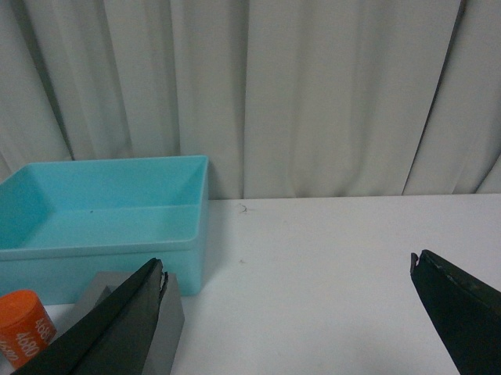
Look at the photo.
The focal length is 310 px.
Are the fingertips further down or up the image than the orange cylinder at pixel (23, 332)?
In the image, the fingertips appear further up.

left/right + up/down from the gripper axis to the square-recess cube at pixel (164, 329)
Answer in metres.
The gripper should go 0.095m left and 0.205m down.

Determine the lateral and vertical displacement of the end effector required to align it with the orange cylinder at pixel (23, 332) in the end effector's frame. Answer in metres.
You'd move 0.229m left and 0.199m down.

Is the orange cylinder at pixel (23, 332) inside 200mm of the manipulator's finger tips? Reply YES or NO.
NO

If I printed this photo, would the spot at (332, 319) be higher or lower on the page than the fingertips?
The spot at (332, 319) is lower in the photo.

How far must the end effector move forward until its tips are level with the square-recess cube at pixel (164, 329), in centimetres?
Something like 12.3cm.

